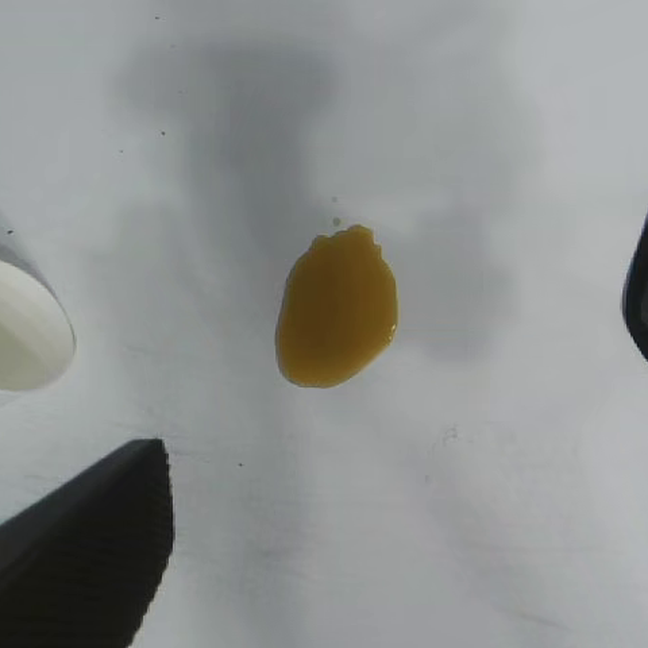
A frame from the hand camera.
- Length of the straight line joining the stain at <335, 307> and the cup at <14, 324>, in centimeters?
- From the stain at <335, 307> to the cup at <14, 324> it is 17.4 centimeters.
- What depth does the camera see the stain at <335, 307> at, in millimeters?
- In camera coordinates, the stain at <335, 307> has a depth of 299 millimeters.
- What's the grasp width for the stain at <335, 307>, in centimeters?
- The stain at <335, 307> has a width of 5.2 centimeters.
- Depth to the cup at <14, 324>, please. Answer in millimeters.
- The cup at <14, 324> has a depth from the camera of 351 millimeters.
